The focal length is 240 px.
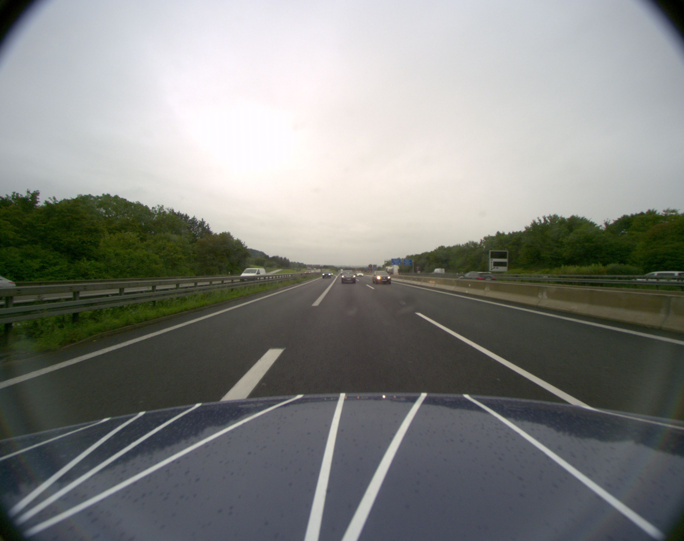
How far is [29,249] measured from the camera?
19458mm

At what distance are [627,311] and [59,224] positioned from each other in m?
37.9

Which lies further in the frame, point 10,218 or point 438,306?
point 10,218

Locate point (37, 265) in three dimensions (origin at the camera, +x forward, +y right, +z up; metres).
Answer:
(19.09, -24.32, 0.63)

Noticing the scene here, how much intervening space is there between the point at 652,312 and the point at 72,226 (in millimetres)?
38281

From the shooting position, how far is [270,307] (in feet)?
37.8

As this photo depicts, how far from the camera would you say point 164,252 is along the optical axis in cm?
3408

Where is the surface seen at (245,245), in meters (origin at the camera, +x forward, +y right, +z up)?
(60.55, -24.76, 7.03)

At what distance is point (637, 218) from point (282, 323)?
222ft

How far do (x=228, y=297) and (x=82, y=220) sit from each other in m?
22.7

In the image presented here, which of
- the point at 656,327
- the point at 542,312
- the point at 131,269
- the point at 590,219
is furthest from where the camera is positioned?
the point at 590,219

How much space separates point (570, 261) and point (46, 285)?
77.4 meters

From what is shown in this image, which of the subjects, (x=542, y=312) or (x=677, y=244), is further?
(x=677, y=244)

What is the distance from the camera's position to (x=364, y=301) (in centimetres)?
1311

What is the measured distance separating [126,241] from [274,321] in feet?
110

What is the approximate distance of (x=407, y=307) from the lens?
34.6 ft

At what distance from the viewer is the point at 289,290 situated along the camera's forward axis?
20930 mm

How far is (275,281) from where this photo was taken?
79.4 feet

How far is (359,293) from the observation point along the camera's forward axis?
17.5 m

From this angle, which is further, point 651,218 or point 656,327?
point 651,218

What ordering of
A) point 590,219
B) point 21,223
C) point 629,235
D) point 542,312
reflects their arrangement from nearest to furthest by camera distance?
point 542,312 < point 21,223 < point 629,235 < point 590,219

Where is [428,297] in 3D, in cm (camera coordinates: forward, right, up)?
(1402, 495, -139)

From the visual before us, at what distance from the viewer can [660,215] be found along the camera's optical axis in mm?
42390
